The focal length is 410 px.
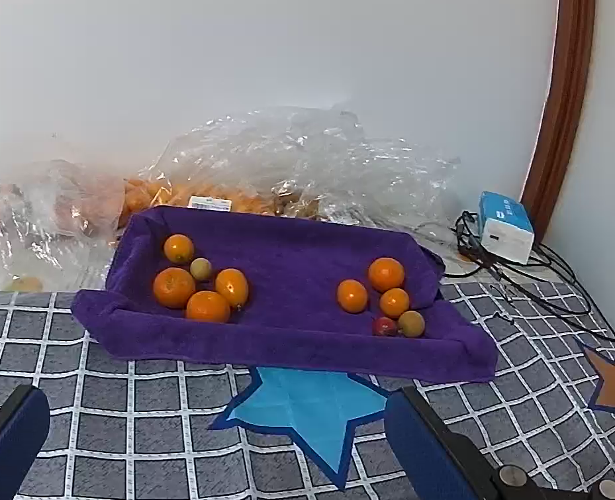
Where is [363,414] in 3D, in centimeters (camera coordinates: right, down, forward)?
(5.1, 13.3, 31.7)

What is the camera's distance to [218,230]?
486 millimetres

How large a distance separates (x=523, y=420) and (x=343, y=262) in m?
0.280

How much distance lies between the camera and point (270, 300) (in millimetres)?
411

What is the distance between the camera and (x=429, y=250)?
0.571 metres

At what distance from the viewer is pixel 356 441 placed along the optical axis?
0.292 meters

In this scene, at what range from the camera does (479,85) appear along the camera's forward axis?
62.6 cm

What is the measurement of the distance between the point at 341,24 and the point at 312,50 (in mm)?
62

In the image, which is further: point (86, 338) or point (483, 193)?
point (483, 193)

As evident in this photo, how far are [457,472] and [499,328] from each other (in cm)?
41.2

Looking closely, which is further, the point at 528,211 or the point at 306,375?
the point at 528,211

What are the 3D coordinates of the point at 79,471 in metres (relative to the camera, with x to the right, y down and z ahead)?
(-0.146, 0.151, 0.212)

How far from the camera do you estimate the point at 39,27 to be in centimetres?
42.5

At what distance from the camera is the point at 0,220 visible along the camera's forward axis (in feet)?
1.168

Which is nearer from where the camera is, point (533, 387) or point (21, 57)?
point (533, 387)

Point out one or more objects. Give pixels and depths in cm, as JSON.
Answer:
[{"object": "purple towel-lined tray", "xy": [290, 344], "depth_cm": 33.3}, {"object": "small greenish fruit", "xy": [201, 269], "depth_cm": 40.9}, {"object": "small red fruit", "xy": [384, 325], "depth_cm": 38.3}]

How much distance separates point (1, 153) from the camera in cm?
49.6

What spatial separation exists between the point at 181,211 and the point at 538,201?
67.7 centimetres
